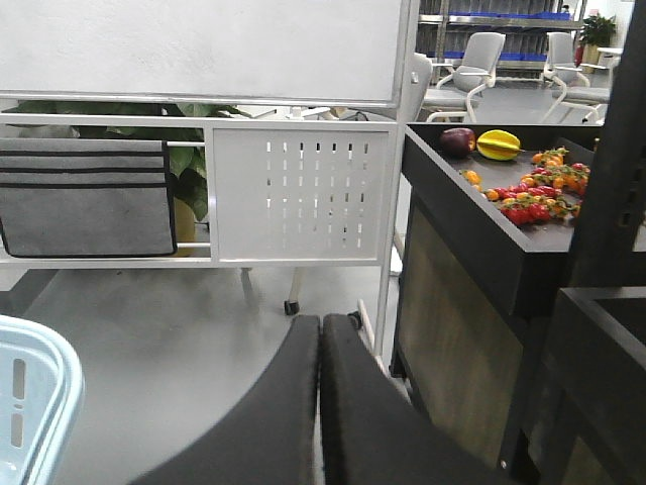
the basket at (41, 394) in-plane end effector correction - left by 182mm, then down by 152mm
depth reading for the basket at (41, 394) - 333mm
